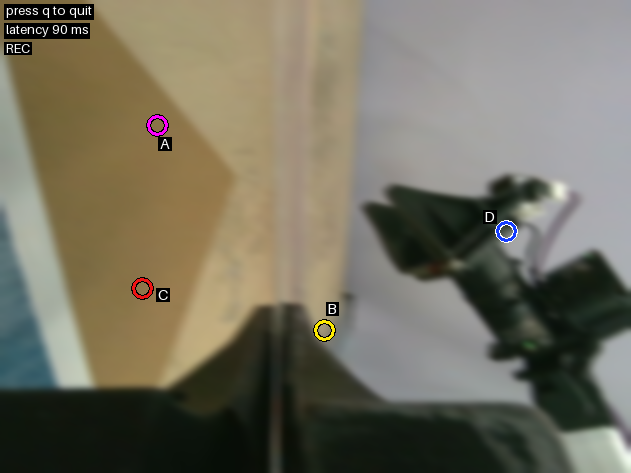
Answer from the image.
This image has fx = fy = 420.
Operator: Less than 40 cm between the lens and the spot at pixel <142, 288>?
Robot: Yes
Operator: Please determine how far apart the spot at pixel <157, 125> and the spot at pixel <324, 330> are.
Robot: 51.0 cm
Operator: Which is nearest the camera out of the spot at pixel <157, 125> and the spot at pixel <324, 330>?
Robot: The spot at pixel <157, 125>
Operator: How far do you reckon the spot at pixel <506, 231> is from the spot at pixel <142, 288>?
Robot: 31.4 cm
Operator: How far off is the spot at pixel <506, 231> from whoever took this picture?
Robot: 38.9 cm
